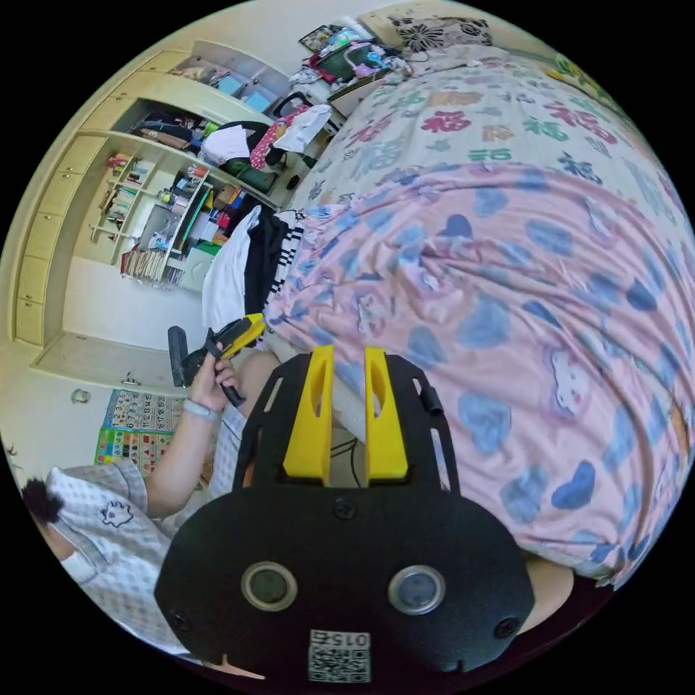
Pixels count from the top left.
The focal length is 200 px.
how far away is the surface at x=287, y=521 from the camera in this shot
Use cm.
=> roughly 4.1 cm
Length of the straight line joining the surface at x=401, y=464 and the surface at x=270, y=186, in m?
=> roughly 2.192 m
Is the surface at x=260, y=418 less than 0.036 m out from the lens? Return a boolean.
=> false
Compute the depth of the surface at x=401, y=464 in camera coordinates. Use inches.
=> roughly 2.4 in
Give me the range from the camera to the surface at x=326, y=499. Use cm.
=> roughly 4.7 cm
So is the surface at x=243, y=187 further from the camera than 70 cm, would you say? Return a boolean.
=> true
